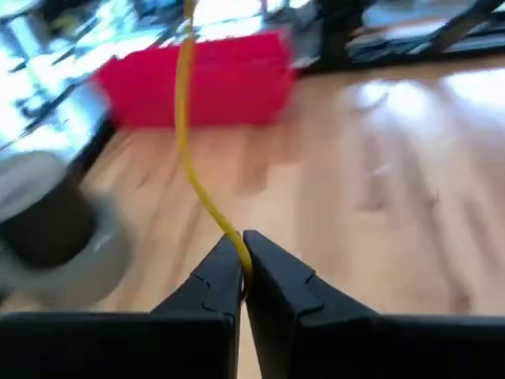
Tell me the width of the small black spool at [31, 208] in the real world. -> 8.1 cm
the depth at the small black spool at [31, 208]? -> 28.3 cm
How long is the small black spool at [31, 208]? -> 11.4 cm
